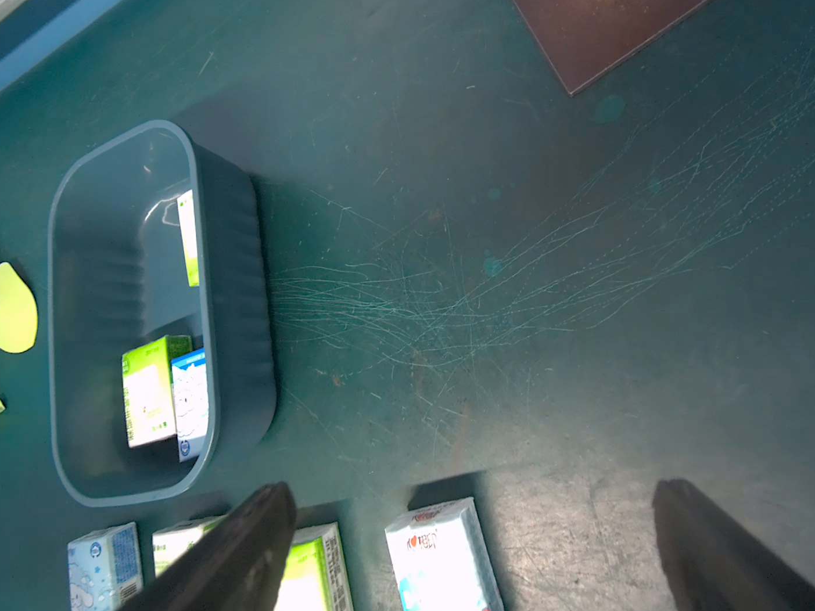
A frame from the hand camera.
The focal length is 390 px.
[request] Is the fingertip distance to the blue cartoon tissue pack at column 107, row 578 shorter than 90 centimetres?
[reply] Yes.
